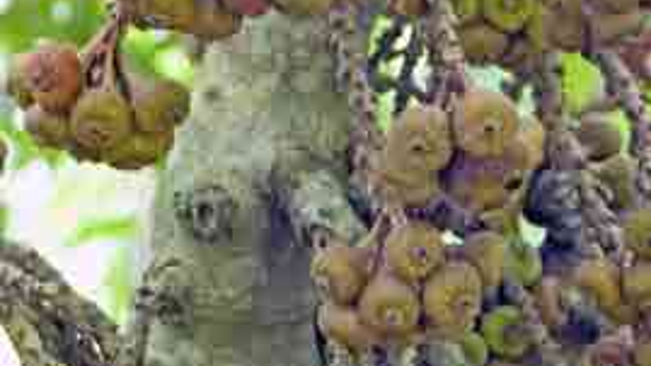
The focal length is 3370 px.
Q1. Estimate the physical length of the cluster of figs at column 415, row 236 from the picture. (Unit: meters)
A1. 0.12m

